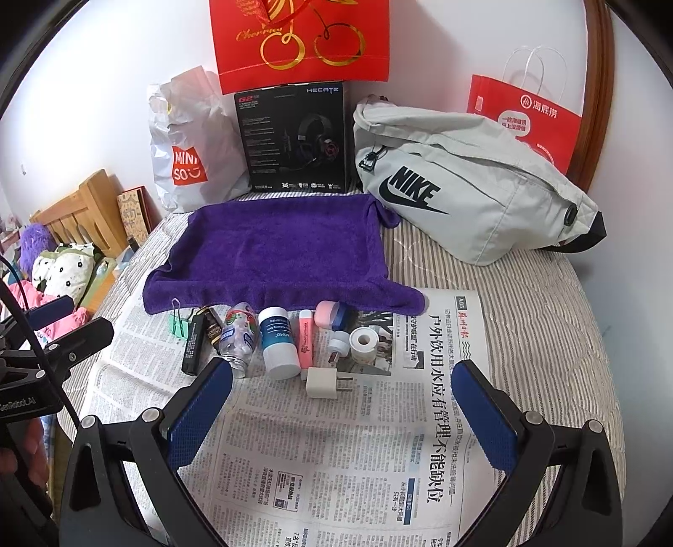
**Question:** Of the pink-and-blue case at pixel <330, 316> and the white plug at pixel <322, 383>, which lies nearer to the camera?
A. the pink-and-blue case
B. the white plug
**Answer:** B.

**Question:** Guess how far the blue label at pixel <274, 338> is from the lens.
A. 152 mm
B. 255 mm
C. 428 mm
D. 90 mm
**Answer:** B.

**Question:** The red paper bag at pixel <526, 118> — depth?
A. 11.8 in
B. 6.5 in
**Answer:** A.

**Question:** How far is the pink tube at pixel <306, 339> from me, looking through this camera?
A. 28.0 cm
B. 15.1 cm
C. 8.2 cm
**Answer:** A.

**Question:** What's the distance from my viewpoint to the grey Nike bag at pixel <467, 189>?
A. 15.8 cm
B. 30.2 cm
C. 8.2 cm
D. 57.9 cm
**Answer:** B.

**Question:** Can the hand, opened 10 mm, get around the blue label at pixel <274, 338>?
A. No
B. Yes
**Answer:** A.

